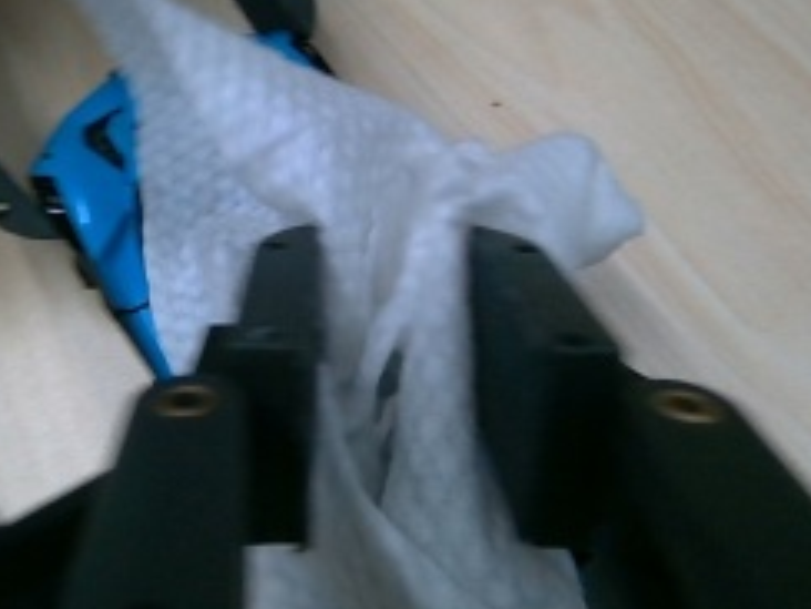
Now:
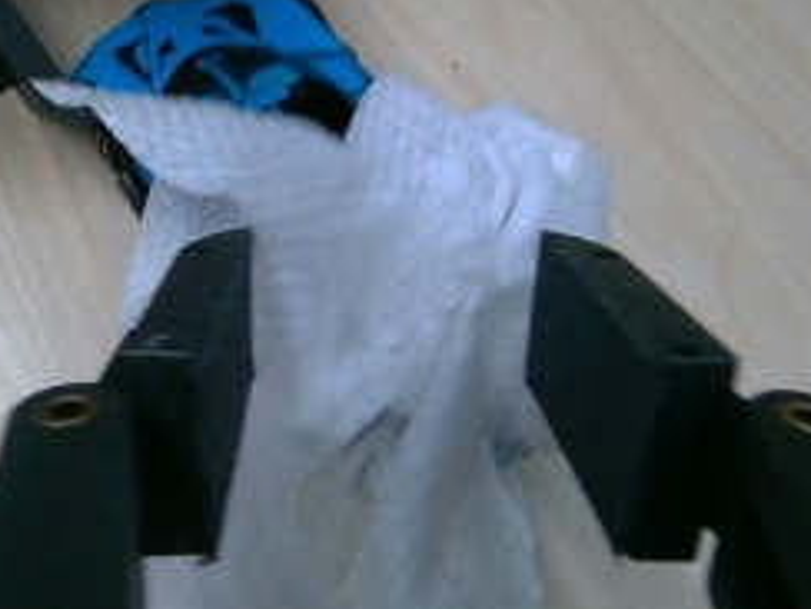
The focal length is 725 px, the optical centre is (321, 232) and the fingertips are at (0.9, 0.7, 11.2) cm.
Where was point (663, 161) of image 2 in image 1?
[764, 208]
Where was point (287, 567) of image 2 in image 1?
out of view
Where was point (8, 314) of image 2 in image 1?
out of view
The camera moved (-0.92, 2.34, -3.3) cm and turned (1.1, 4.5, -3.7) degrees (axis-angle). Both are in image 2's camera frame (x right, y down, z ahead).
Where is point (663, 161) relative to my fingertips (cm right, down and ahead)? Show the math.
In image 1: (764, 208)
Lens distortion: small
Corrected for the turn = (764, 208) rotated by (-1.1, -4.5, 3.7) degrees = (689, 248)
Parallax in y = 248 − 161 = 87 px
Pixels from centre = 248 − 232 = 16 px
Depth = (focal length × move down − pixels from centre × move ahead) / parallax = (725 × 2.34 − 16 × (-3.3)) / 87 = (1696.5 − (-52.8)) / 87 = 1749.3 / 87 = 20.1 cm
Right of the camera = (x − centre x) × depth / focal length = (663 − 321) × 20.1 / 725 = 9.5 cm
Down from the camera = (y − centre y) × depth / focal length = (161 − 232) × 20.1 / 725 = -2.0 cm
Offset = (right, down, depth) − fingertips = (9.5, -2.0, 20.1) − (0.9, 0.7, 11.2) = (8.6, -2.7, 8.9) cm
Is that point where the fingertips would close? no
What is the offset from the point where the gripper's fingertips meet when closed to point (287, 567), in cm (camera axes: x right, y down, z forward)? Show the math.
In image 1: out of view, so can't triangulate
Depth by eye ≈ 12.8 cm
Right of the camera = (x − centre x) × depth / focal length = (287 − 321) × 12.8 / 725 = -0.6 cm
Down from the camera = (y − centre y) × depth / focal length = (567 − 232) × 12.8 / 725 = 5.9 cm
Offset = (right, down, depth) − fingertips = (-0.6, 5.9, 12.8) − (0.9, 0.7, 11.2) = (-1.5, 5.2, 1.6) cm
Is that point where the fingertips would close? no
